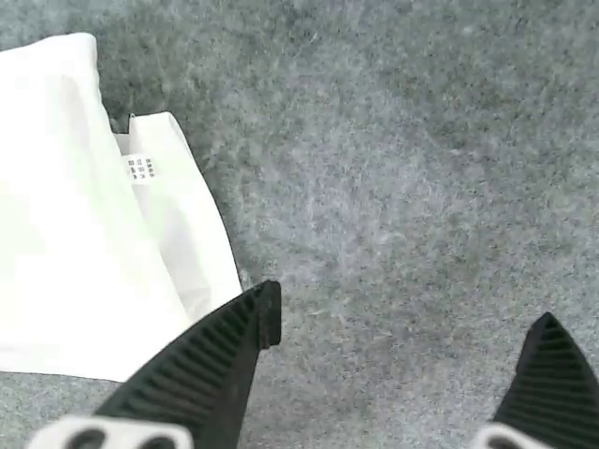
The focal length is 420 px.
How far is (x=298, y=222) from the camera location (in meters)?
0.226

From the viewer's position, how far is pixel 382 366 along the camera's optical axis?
0.856 feet

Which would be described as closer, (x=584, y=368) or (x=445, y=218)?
(x=584, y=368)

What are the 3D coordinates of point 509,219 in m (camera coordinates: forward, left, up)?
(0.226, -0.114, 0.000)

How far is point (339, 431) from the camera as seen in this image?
0.281 meters

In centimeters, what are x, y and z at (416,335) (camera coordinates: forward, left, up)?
(25.3, -7.2, -6.8)

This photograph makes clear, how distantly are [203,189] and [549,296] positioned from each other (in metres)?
0.202

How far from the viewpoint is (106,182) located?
165 millimetres

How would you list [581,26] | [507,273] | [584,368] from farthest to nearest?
[507,273] > [581,26] > [584,368]

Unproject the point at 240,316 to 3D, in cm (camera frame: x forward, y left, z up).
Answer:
(11.2, 1.4, -2.5)

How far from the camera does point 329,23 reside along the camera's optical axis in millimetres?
191

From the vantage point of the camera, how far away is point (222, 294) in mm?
229

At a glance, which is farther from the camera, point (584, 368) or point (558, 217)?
point (558, 217)

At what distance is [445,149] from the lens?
212mm

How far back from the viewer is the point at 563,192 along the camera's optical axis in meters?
0.220

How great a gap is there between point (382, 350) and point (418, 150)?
12.2 cm

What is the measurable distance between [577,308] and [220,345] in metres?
0.233

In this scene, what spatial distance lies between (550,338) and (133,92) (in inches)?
7.57

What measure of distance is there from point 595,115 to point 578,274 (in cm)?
8.8

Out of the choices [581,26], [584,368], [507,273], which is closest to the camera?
[584,368]

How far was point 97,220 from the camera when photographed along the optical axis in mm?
166

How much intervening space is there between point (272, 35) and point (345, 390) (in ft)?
0.687

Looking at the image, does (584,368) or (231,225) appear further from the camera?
(231,225)
